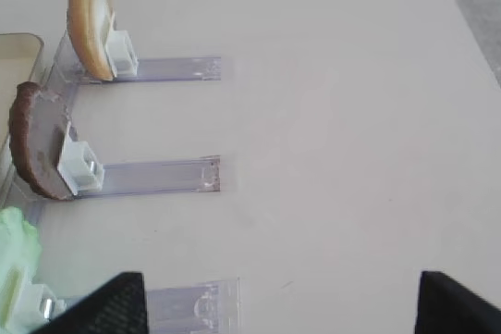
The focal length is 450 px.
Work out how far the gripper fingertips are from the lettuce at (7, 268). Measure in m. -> 0.237 meters
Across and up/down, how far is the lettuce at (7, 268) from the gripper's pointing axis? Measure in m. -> left 0.171 meters, then down 0.072 meters
